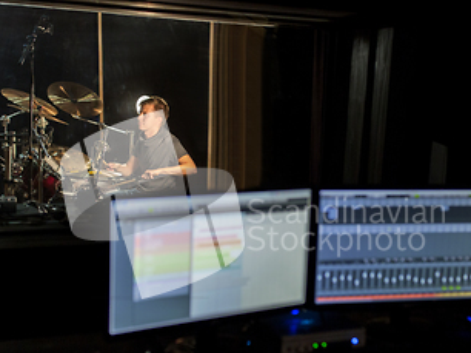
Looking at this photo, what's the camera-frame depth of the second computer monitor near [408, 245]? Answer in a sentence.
Seen from the camera, the second computer monitor near [408, 245] lies at a depth of 1.71 meters.
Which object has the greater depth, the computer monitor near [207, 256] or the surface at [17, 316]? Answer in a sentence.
In this photo, of the computer monitor near [207, 256] and the surface at [17, 316], the more distant one is the surface at [17, 316].
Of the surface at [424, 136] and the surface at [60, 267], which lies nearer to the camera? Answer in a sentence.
Checking the surface at [424, 136] against the surface at [60, 267], the one with less depth is the surface at [60, 267].
